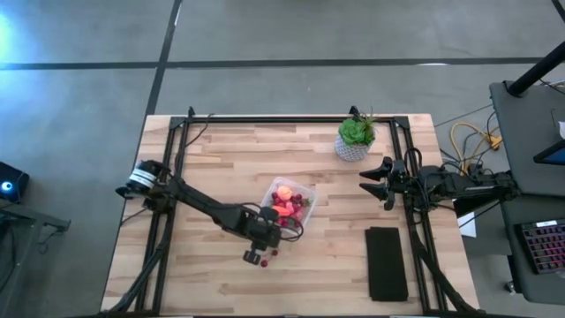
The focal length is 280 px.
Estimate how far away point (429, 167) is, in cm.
76.6
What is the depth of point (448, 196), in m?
0.805
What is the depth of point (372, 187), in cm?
84.2
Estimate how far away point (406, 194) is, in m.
0.849
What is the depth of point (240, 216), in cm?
77.3
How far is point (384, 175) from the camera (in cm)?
88.8
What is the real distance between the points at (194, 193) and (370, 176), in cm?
53.6
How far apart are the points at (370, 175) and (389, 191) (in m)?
0.106
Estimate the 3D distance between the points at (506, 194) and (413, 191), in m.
0.309
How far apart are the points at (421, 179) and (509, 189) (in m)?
0.317
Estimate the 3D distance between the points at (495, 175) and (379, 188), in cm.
35.9
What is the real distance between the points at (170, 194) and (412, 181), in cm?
66.9
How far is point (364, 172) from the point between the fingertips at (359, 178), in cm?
2.7
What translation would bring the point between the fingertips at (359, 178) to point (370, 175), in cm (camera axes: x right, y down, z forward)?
3.8, -1.0, 1.4
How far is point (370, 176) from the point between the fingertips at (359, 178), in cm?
4.2
